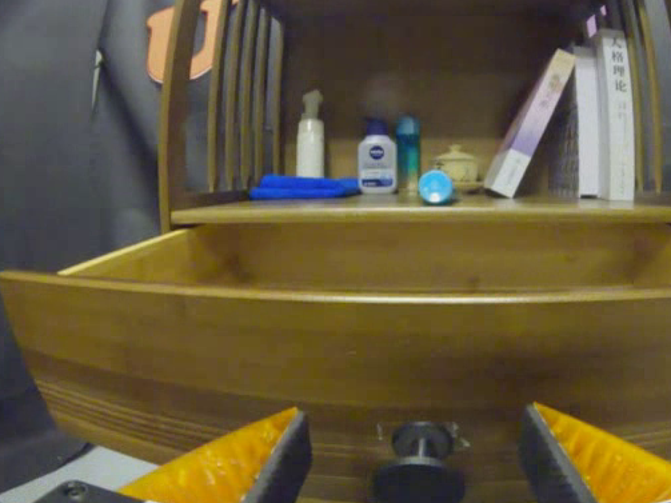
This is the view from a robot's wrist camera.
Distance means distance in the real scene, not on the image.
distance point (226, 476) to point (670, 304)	154 mm
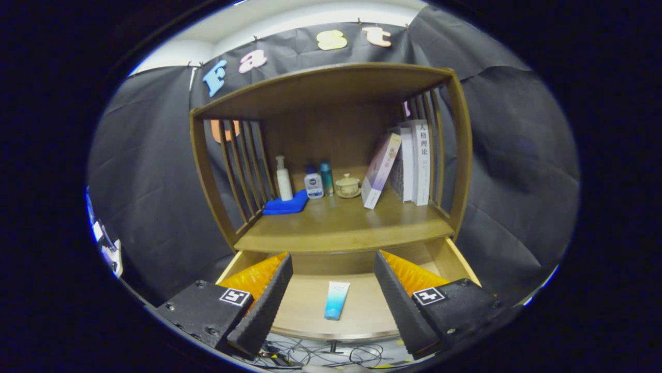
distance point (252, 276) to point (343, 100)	524 mm
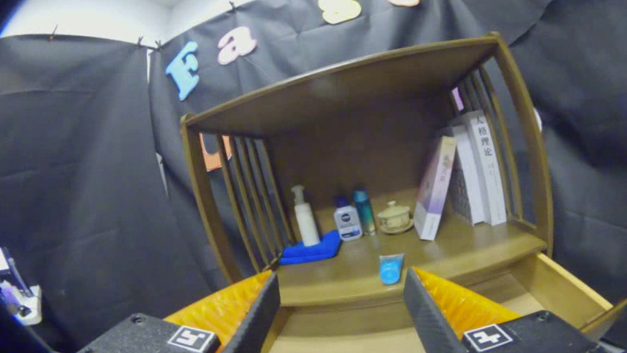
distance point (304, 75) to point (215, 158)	839 mm
